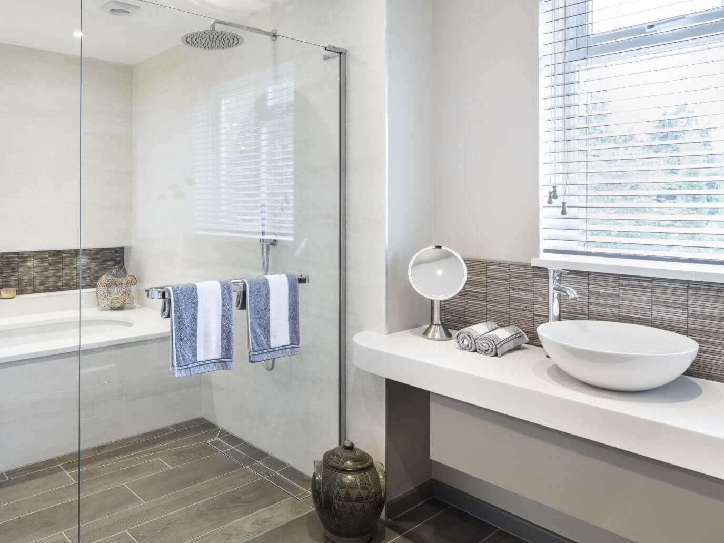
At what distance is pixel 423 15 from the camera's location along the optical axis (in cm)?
275

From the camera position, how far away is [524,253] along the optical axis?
8.44ft

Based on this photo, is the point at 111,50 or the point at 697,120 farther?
the point at 697,120

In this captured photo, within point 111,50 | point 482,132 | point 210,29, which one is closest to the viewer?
point 111,50

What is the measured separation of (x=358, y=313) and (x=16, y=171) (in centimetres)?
260

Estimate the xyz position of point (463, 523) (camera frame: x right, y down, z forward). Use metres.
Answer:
(0.44, 1.13, 2.62)

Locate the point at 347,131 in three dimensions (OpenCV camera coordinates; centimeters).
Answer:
(-8, -64, 268)

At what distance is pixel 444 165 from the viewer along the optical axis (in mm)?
2799

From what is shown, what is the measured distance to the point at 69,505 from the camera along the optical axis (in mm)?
2529

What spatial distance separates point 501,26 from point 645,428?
175cm

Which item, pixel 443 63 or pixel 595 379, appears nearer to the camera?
pixel 595 379

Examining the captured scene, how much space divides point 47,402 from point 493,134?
2566 millimetres

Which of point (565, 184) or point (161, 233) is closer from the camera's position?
point (161, 233)

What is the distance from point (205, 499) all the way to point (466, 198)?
1.73m

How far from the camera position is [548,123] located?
8.26ft

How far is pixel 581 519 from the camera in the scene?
1.94m

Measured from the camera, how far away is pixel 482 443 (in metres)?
2.14

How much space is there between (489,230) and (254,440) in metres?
1.38

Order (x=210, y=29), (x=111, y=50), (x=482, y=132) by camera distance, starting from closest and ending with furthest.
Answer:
(x=111, y=50) → (x=210, y=29) → (x=482, y=132)

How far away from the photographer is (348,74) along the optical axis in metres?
2.65

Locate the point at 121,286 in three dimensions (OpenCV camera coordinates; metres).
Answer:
(-0.81, 0.05, 1.85)

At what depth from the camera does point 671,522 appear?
173 centimetres

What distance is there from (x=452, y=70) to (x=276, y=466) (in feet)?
6.44
